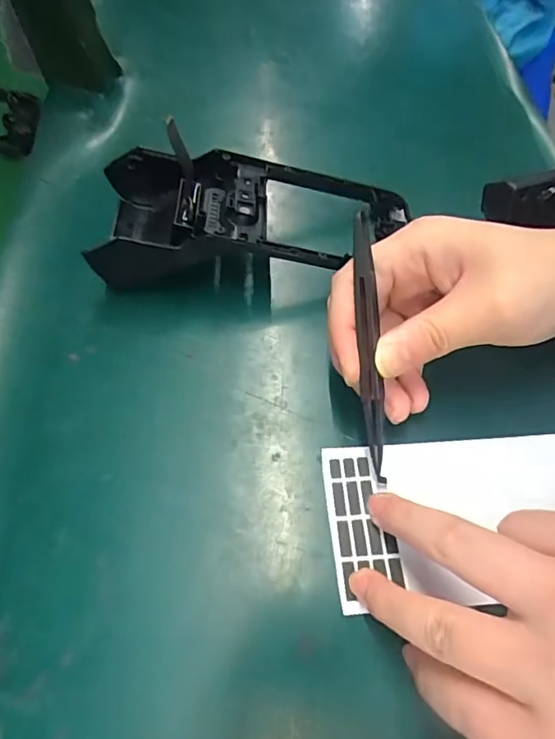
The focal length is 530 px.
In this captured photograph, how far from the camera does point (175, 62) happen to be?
0.465 meters

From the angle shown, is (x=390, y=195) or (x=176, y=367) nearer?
(x=176, y=367)

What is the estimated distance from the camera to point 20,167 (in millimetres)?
367

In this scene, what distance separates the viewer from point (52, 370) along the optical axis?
273mm

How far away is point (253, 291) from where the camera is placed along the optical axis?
0.949ft

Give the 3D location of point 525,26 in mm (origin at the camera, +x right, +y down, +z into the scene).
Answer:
(416, -575, 866)

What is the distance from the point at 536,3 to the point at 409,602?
40.36 inches

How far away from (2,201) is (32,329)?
12.5 centimetres

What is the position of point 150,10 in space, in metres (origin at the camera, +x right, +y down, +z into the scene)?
(-0.118, -0.334, 0.481)

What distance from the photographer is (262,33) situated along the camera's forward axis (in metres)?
0.449

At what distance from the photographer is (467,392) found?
25.7cm

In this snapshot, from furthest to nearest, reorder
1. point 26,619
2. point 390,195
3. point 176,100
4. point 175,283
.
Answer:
point 176,100, point 390,195, point 175,283, point 26,619

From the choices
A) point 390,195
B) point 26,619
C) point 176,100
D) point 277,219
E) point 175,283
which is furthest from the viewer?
point 176,100

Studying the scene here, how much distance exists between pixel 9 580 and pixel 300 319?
185 mm

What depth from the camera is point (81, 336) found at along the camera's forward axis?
0.932 ft

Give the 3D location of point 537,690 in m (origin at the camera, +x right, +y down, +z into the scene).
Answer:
(0.071, 0.088, 0.148)

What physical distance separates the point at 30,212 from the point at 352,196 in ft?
0.672

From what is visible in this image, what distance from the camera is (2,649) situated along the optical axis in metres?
0.208

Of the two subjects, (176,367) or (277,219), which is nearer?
(176,367)

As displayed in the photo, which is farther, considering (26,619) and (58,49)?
(58,49)

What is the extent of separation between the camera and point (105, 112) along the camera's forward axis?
385 millimetres

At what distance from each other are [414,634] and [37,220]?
30.7cm

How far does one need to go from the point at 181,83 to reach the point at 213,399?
1.068 feet
